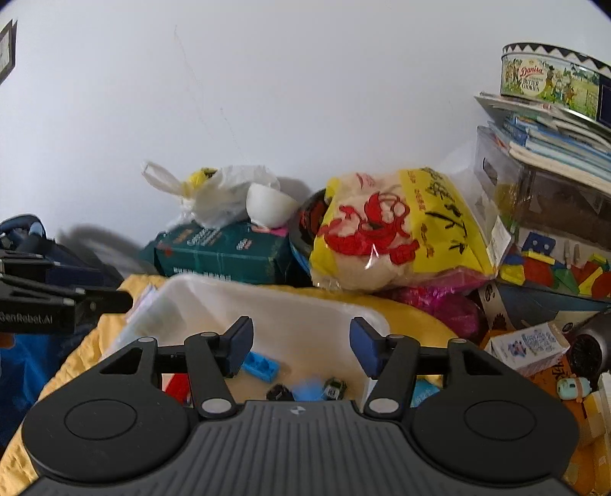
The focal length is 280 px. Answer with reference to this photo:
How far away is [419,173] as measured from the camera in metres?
0.387

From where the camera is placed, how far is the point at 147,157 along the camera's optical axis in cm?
54.9

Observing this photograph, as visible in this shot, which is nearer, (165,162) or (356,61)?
(356,61)

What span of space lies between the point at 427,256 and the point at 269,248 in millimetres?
246

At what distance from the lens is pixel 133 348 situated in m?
0.075

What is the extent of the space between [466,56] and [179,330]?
0.603 meters

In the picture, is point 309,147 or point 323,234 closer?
point 323,234

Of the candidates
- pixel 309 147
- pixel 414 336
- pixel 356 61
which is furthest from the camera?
pixel 309 147

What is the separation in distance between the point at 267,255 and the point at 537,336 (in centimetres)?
38.8

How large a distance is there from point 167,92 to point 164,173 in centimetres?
24.2

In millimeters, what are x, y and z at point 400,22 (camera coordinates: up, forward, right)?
(380, 322, 154)

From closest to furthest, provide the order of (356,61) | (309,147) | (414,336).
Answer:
1. (414,336)
2. (356,61)
3. (309,147)

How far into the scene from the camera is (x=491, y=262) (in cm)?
28.2

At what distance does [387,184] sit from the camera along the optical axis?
36.9 centimetres

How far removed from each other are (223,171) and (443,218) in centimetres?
34.9

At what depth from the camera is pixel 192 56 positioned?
399 mm

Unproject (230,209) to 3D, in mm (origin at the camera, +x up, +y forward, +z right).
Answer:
(85, 487, -133)

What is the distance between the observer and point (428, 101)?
15.59 inches

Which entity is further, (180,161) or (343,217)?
(180,161)

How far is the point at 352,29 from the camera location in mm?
345

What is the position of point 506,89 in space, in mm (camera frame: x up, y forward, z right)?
(194, 222, 232)

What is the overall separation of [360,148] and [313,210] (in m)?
0.142

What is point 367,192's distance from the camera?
35.8cm
